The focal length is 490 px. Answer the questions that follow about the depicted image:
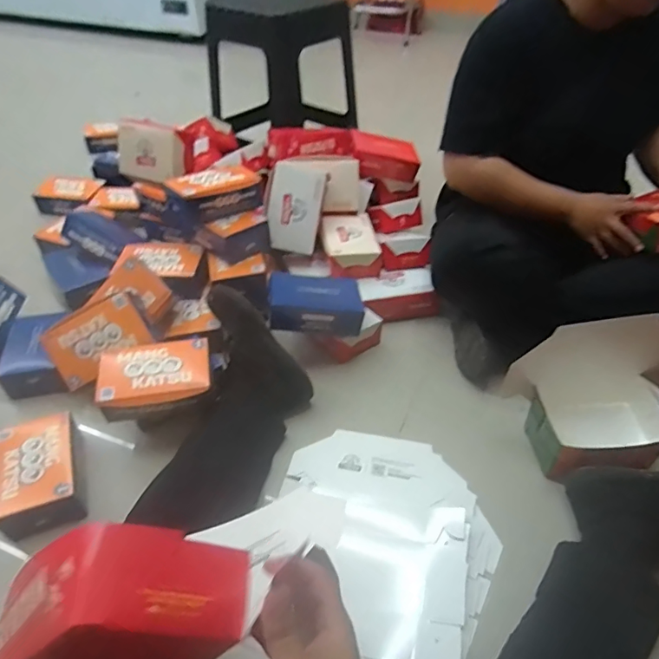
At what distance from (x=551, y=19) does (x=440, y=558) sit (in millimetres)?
918

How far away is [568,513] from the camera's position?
70.0 centimetres

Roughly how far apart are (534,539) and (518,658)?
17.8 centimetres

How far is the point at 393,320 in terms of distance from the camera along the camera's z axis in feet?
3.455

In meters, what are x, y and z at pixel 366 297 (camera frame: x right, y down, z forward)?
(0.079, -0.063, 1.027)

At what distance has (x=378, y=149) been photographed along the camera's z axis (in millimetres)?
1326

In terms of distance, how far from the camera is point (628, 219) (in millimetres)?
877

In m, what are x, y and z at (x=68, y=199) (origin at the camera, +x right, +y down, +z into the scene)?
(-0.740, -0.364, 1.461)

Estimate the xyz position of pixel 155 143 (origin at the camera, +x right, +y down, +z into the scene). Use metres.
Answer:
(-0.374, -0.397, 1.118)

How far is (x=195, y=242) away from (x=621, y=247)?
860mm

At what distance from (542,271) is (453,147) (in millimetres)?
305

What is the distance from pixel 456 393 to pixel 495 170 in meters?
0.425

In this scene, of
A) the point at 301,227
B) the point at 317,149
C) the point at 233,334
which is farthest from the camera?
the point at 317,149

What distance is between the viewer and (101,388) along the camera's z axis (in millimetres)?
764

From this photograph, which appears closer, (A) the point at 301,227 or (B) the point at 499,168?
(B) the point at 499,168

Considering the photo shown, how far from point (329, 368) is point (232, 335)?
202mm

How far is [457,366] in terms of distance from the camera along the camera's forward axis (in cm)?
97.0

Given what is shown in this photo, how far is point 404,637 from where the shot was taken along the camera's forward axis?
0.588 metres

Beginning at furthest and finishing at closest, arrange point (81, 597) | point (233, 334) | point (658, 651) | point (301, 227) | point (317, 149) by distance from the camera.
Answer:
point (317, 149) > point (301, 227) > point (233, 334) > point (658, 651) > point (81, 597)

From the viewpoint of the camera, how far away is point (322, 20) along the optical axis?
1.286 meters

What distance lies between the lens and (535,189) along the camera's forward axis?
926 millimetres

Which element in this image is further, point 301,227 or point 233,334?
point 301,227

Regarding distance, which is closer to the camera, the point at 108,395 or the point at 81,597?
the point at 81,597
